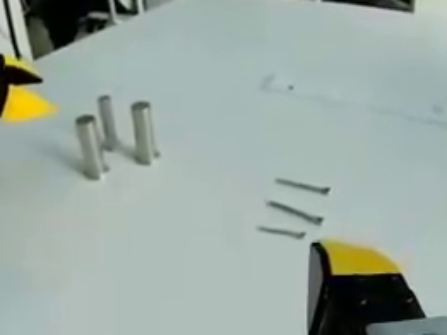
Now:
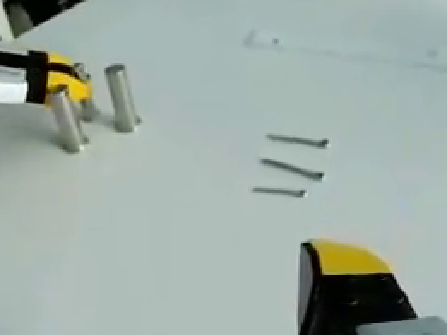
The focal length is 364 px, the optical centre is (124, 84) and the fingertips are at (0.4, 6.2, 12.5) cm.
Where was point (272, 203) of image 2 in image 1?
[275, 243]
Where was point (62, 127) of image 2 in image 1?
[86, 155]
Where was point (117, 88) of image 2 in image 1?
[141, 123]
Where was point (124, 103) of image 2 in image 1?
[145, 137]
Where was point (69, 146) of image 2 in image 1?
[90, 173]
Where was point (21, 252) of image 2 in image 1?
[35, 268]
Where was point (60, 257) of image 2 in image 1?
[74, 276]
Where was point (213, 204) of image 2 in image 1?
[221, 239]
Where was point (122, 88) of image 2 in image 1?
[145, 123]
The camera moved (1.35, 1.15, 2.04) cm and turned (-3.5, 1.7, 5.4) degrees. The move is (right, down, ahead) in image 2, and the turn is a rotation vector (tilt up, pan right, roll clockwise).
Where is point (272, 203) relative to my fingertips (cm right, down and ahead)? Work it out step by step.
In image 1: (275, 243)
Lens distortion: too large to triangulate
Estimated depth: about 23.3 cm
Right of the camera: about 10.4 cm
Down from the camera: about 8.4 cm
Offset = (right, down, depth) - fingertips = (10.4, 8.4, 23.3) - (0.4, 6.2, 12.5) = (10.0, 2.2, 10.8) cm
Between the fingers? no
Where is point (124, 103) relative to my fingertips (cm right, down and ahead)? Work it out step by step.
In image 1: (145, 137)
Lens distortion: small
Corrected for the turn = (145, 137) rotated by (3.5, -1.7, -5.4) degrees = (138, 113)
Parallax in x = 138 - 124 = 14 px
Pixels from centre = 138 - 124 = 14 px
Depth = (focal length * move right - pixels from centre * move ahead) / parallax = (364 * 1.35 - 14 * 2.04) / 14 = (491.4 - 28.56) / 14 = 462.84 / 14 = 33.1 cm
Right of the camera = (x - centre x) * depth / focal length = (124 - 124) * 33.1 / 364 = 0.0 cm
Down from the camera = (y - centre y) * depth / focal length = (103 - 84) * 33.1 / 364 = 1.7 cm
Offset = (right, down, depth) - fingertips = (0.0, 1.7, 33.1) - (0.4, 6.2, 12.5) = (-0.4, -4.5, 20.6) cm
Between the fingers? no
